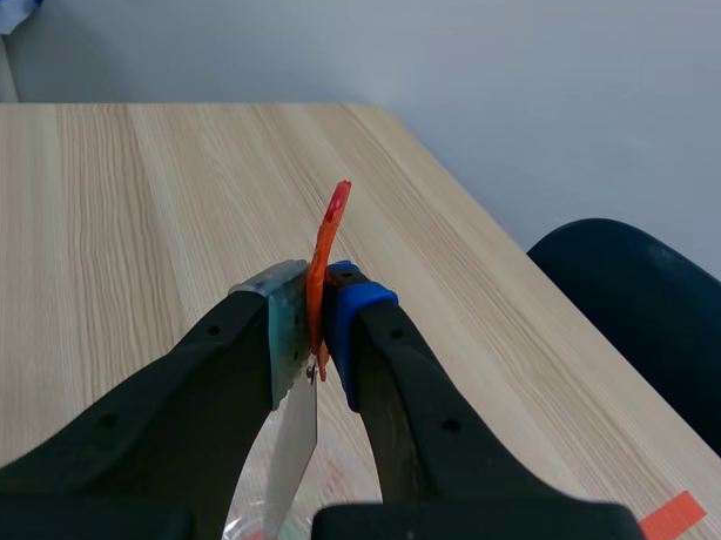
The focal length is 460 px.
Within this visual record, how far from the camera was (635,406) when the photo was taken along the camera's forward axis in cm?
42.7

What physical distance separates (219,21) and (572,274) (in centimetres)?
63.6

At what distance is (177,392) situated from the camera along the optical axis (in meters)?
0.069

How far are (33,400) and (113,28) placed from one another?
26.36 inches

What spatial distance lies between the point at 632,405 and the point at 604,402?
0.098 ft

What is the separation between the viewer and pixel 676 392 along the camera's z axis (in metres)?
0.467

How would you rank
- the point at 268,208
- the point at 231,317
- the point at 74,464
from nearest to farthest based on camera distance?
the point at 74,464
the point at 231,317
the point at 268,208

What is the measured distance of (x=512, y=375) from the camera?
0.421m

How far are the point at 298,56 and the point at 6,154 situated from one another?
42.8cm

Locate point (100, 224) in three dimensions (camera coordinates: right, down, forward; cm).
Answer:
(-25.0, -4.3, 43.8)

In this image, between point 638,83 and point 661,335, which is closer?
point 661,335

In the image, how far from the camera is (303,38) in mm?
705

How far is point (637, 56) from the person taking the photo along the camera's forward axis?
64.7 cm

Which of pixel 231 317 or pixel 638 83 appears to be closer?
pixel 231 317

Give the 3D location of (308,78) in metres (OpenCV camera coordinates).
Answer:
(-0.085, -0.313, 0.744)

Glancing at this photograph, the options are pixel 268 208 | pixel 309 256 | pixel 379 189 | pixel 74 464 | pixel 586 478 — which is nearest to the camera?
pixel 74 464

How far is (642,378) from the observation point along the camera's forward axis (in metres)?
0.454

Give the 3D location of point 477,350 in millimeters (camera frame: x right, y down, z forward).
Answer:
(110, 76, 433)

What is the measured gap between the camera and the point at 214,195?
50.7 centimetres

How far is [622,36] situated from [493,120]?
0.672ft

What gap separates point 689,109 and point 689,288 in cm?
36.4

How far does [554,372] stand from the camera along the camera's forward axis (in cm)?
43.5

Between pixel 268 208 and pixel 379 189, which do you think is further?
pixel 379 189
